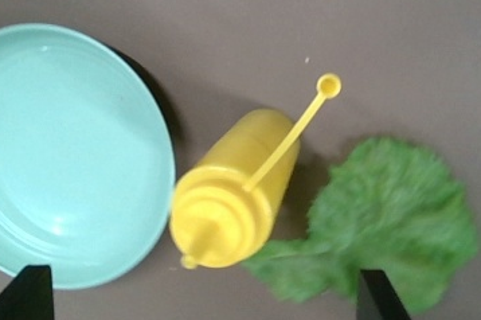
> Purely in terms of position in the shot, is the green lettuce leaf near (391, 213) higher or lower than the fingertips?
higher
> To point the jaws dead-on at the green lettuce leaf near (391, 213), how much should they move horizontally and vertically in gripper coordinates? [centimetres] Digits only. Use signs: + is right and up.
[11.0, -4.1]
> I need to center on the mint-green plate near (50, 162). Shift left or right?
left
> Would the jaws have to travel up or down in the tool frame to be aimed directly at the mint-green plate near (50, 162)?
down
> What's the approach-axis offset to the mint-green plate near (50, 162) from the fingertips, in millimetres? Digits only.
229
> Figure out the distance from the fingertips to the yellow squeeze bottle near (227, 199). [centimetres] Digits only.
5.7
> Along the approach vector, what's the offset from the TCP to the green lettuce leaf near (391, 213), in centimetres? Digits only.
17.4
